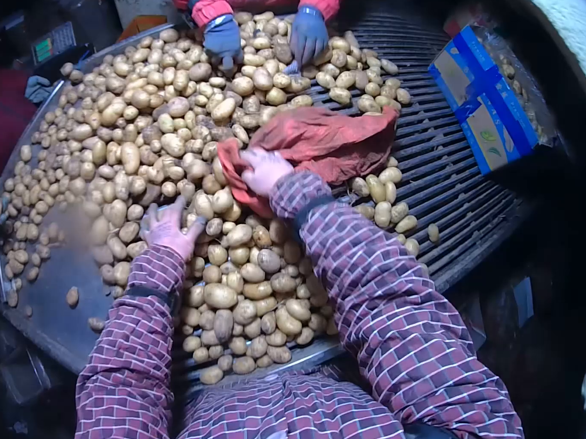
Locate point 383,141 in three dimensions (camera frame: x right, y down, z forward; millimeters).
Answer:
(216, -183, 578)

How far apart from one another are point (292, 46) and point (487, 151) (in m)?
0.666

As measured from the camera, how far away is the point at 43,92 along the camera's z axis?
1.833ft

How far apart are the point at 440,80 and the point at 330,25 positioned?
43.5 centimetres

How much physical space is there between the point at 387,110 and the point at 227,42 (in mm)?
391

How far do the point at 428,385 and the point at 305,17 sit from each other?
705mm

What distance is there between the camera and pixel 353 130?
51.2cm

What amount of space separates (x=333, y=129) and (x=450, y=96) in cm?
58.0

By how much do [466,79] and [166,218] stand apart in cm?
94.4

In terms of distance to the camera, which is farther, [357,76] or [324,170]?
[357,76]

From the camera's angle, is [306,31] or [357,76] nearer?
[306,31]

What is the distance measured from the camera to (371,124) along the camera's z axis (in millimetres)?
513

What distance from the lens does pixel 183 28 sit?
24.06 inches

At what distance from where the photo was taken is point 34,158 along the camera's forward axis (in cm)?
46.6

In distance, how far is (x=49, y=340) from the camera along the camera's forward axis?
39.5 cm

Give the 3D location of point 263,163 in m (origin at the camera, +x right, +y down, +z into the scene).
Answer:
(-0.050, -0.098, 0.450)

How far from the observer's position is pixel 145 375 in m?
0.258

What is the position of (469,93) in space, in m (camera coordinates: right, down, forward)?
(0.584, -0.399, 0.635)

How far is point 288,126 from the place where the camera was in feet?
1.662

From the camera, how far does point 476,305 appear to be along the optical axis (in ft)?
3.020
